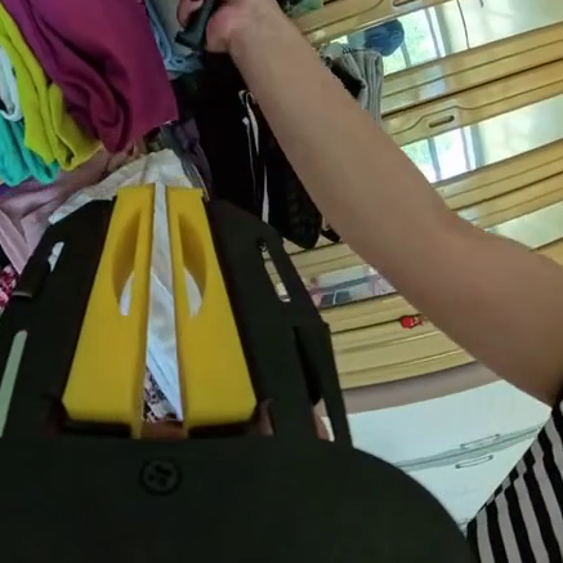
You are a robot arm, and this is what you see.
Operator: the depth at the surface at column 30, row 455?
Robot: about 4.7 cm
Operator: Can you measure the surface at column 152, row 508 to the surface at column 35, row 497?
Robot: about 1.8 cm
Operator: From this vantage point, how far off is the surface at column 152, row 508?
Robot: about 4.9 cm
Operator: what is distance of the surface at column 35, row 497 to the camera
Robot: about 4.3 cm
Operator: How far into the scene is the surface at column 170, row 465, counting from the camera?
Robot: about 5.4 cm
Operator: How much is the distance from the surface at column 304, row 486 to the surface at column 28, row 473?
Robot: about 4.4 cm
